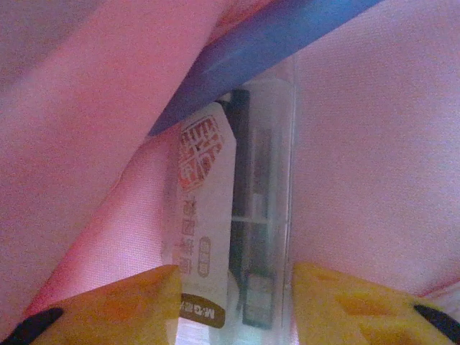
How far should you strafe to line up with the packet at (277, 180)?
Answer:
0.6 in to the right.
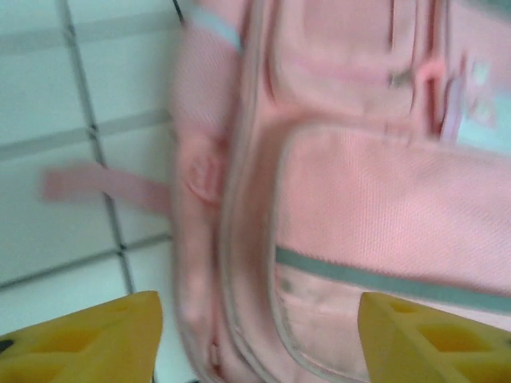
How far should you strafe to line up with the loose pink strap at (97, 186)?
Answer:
4.8 in to the left.
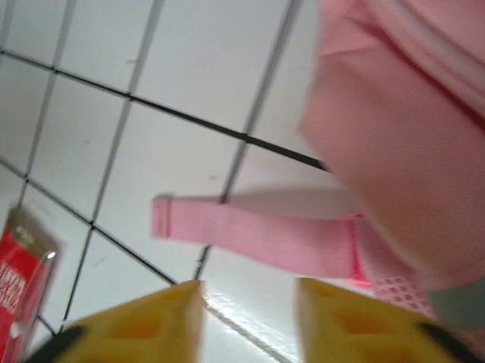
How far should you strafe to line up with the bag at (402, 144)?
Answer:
2.6 in to the right.
